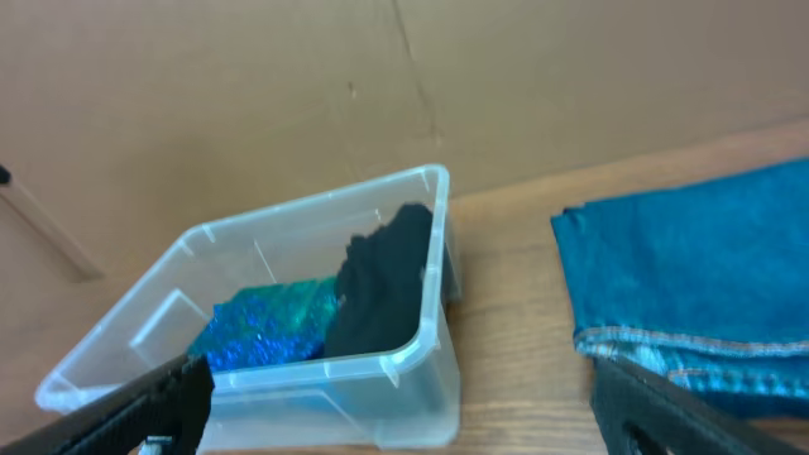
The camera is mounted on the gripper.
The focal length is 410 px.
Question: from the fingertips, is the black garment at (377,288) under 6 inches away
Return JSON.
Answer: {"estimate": false}

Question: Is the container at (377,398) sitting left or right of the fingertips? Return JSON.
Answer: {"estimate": "left"}

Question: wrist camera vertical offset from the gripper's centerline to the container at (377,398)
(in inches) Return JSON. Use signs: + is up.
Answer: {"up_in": -6.7}

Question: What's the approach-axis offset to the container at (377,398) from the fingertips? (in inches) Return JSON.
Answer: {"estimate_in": 5.9}

